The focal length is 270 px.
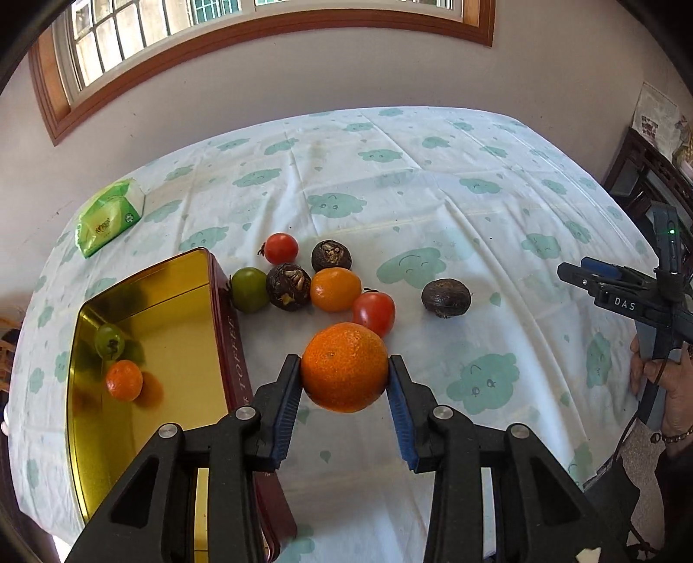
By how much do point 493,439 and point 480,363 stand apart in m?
0.134

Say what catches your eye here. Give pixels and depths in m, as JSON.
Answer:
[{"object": "big orange", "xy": [344, 367], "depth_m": 0.100}, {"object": "gold tin", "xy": [173, 277], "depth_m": 0.210}]

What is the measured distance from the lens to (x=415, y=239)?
0.260 meters

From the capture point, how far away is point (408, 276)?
9.24 inches

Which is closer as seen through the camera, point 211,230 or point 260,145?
point 211,230

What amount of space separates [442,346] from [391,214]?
0.158 metres

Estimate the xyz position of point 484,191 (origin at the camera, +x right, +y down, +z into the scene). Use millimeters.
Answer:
(189, -140, 309)

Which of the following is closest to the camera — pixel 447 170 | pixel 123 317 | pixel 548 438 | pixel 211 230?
pixel 548 438

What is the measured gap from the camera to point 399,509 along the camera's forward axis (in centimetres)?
13.1

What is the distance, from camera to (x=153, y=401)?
0.173 meters

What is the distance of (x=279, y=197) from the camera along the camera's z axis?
30.9 cm

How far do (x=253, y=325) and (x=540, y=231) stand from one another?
34.8cm

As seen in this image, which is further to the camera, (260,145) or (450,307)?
(260,145)

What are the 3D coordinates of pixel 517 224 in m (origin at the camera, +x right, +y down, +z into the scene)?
(0.213, -0.086, 0.273)

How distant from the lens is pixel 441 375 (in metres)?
0.183

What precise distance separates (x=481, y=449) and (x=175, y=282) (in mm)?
259

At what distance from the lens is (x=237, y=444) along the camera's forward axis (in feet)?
0.199

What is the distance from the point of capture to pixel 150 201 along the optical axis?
348 millimetres
